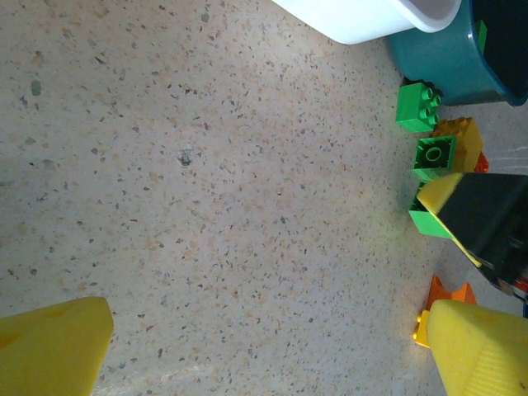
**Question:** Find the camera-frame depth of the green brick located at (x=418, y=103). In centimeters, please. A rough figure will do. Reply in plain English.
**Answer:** Looking through the camera, the green brick located at (x=418, y=103) is about 26 cm away.

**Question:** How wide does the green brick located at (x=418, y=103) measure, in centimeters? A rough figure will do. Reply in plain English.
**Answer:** The estimated width of the green brick located at (x=418, y=103) is 3 cm.

